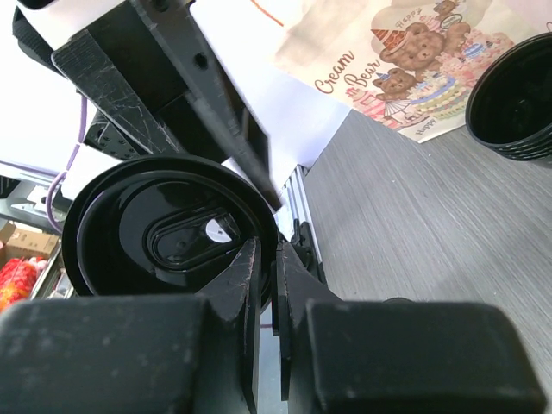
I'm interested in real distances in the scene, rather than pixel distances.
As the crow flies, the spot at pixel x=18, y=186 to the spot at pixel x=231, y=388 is 4.923 metres.
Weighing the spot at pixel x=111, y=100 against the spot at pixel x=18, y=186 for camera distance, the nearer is the spot at pixel x=111, y=100.
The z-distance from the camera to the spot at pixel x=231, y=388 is 0.064 metres.
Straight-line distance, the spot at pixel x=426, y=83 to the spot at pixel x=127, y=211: 0.373 metres.
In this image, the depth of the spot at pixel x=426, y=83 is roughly 0.394 metres.
